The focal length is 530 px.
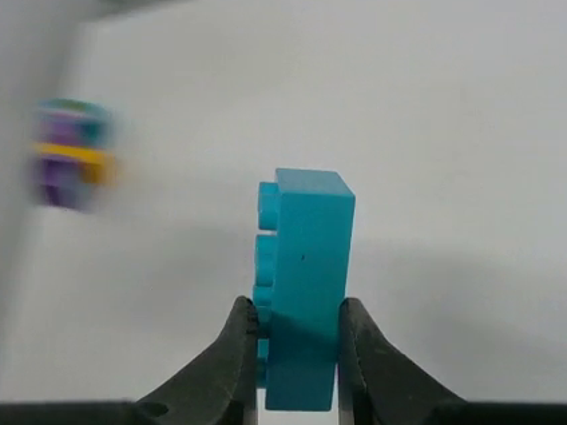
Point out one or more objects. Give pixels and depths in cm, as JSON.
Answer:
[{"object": "teal brick", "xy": [306, 265], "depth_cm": 13.7}]

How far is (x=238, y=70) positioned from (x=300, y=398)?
1.272 ft

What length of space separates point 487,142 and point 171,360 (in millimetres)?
304

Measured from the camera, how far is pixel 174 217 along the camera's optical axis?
48.7 centimetres

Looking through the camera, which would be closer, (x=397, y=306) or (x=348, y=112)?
(x=397, y=306)

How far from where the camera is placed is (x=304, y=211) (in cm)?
13.5

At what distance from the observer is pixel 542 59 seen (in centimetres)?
31.2

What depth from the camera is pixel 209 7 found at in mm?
535

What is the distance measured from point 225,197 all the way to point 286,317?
1.052ft

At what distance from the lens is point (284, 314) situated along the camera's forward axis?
138mm

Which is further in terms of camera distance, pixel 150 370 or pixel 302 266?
pixel 150 370

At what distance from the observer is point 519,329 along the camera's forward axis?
28.2cm

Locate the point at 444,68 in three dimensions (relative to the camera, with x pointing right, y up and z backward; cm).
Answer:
(10.9, 9.7, -35.2)

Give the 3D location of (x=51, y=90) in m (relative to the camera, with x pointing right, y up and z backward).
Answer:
(-0.316, 0.167, -0.735)

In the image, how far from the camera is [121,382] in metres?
0.478

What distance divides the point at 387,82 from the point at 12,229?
558mm

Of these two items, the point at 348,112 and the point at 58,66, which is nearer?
the point at 348,112

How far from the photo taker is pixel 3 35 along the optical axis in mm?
686
